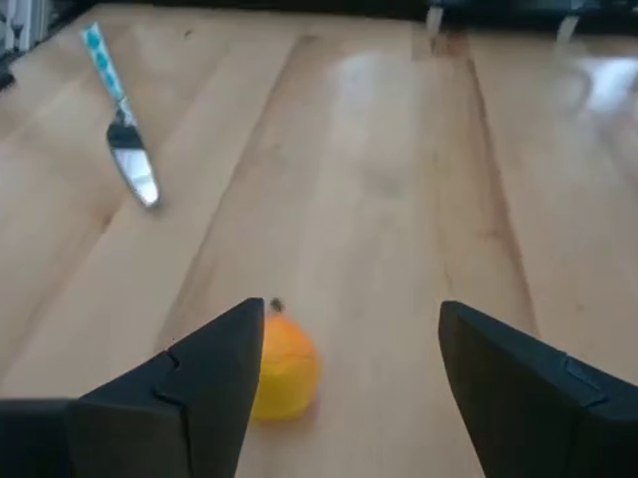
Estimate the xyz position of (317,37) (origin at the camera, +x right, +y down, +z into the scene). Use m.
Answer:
(-0.002, -0.162, 0.347)

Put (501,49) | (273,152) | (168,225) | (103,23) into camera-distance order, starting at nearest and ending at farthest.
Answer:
(168,225)
(273,152)
(501,49)
(103,23)

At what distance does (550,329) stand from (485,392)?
9.5cm

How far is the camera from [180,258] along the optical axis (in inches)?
7.16

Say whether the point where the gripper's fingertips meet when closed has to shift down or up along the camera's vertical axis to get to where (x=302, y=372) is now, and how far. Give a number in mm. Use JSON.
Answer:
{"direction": "down", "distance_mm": 21}

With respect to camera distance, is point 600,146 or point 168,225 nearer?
point 168,225

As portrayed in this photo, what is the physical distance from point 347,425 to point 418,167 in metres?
0.140

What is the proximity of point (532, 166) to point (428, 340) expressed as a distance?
0.129 m

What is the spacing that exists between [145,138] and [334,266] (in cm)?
14.1

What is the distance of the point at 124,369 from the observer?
0.147 metres

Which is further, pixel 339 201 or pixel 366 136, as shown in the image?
pixel 366 136

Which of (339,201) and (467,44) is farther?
(467,44)

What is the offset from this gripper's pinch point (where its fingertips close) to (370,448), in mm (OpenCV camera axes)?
(5, 45, 21)

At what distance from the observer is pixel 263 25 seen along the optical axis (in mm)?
364

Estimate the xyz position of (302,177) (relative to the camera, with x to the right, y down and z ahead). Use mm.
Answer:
(-8, -32, 221)

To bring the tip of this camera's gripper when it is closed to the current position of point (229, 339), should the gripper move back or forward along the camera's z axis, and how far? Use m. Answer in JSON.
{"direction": "back", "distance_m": 0.030}

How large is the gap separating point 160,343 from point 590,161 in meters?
0.234

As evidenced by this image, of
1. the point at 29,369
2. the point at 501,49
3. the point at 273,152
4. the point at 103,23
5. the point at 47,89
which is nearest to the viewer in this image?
the point at 29,369

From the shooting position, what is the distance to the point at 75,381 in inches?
5.65

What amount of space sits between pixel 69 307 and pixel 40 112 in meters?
0.164

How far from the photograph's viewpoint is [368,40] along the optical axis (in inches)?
13.53

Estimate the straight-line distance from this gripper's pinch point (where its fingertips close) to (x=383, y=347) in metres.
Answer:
0.050

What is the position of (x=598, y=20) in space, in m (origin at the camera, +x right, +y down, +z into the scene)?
(0.233, -0.182, 0.356)

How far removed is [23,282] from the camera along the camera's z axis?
0.566 feet

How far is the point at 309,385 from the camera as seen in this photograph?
0.132m

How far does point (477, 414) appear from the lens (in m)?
0.085

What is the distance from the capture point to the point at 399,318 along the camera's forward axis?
0.162 metres
